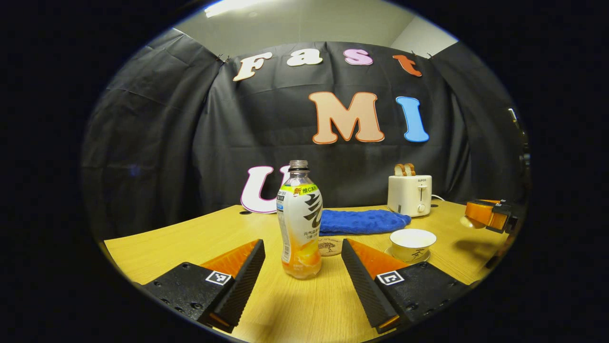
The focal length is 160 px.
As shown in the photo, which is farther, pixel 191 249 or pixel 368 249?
pixel 191 249

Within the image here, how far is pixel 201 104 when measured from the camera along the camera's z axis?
668 millimetres

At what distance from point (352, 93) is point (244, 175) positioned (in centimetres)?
72.2

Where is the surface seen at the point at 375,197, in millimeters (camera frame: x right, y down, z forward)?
(330, 122, 648)

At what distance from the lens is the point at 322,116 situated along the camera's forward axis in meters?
0.654

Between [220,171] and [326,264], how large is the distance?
729mm

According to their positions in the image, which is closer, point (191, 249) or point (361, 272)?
point (361, 272)

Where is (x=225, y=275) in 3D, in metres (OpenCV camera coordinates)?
(-0.048, 0.069, 0.063)

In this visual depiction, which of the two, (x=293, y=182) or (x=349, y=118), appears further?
(x=349, y=118)

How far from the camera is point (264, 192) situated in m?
0.735

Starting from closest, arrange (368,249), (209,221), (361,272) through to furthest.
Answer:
(361,272) → (368,249) → (209,221)

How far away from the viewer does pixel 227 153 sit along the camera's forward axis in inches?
28.72

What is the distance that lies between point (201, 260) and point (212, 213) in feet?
1.461

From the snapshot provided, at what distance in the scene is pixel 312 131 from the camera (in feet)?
2.234

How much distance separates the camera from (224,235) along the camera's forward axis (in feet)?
1.172

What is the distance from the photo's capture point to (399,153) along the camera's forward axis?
636mm

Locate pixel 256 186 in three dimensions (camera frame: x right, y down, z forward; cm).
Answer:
(-23.3, 6.4, 70.9)

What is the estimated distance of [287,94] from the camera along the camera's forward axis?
0.695 m

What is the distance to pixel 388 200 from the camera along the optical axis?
1.895ft

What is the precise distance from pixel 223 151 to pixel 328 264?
76.6 cm

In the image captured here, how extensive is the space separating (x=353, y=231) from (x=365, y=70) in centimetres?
91.0

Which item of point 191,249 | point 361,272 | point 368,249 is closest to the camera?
point 361,272

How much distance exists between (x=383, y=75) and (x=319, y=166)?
75.5 centimetres
